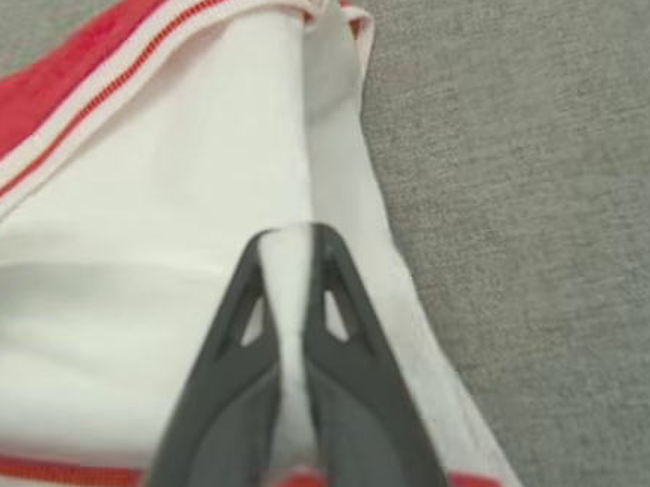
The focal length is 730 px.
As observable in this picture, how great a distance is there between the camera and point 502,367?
13.4 cm

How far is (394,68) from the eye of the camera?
177mm

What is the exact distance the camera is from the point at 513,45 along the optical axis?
0.562 feet

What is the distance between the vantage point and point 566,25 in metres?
0.170

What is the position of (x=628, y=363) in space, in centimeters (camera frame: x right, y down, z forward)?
(5.1, 2.0, 13.0)

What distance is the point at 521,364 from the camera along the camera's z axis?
13.4 cm

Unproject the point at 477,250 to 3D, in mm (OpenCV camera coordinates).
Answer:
(29, 1, 147)

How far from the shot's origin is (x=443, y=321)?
0.141 meters

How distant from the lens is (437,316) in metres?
0.142

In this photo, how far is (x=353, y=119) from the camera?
0.158 metres

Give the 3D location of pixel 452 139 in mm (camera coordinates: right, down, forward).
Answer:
(27, -23, 161)

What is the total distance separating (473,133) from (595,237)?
0.035 m

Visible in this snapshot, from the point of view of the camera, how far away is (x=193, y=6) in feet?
0.451
